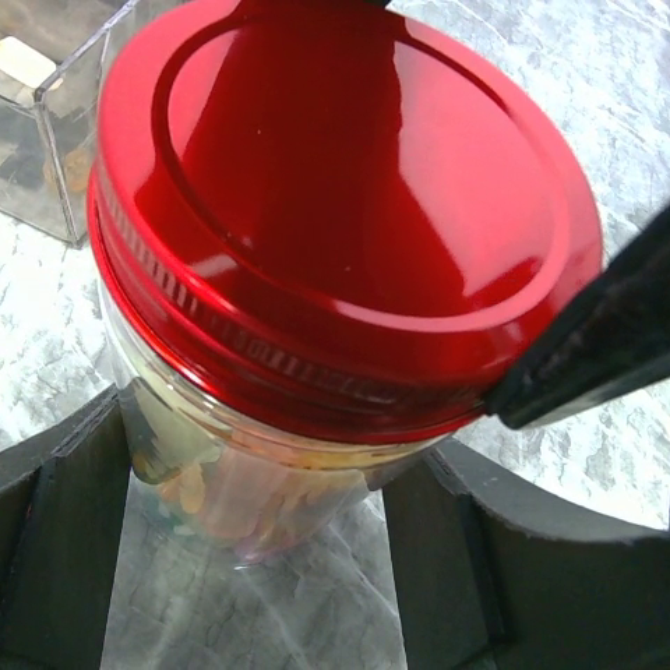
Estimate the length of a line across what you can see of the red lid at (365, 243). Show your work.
Physical size ≈ 5.5 cm
Edges: (128, 44), (508, 364)
Size in pixels = √((508 − 128)² + (364 − 44)²) = 497 px
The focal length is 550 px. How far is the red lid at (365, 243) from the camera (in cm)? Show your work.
Depth = focal length × physical size ÷ size in pixels = 550 × 5.5 ÷ 497 = 6.1 cm
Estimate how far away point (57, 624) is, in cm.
9.3
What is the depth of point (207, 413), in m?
0.06
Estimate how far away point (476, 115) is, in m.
0.07
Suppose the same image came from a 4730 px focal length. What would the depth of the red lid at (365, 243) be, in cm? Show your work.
Depth = focal length × physical size ÷ size in pixels = 4730 × 5.5 ÷ 497 = 52.3 cm
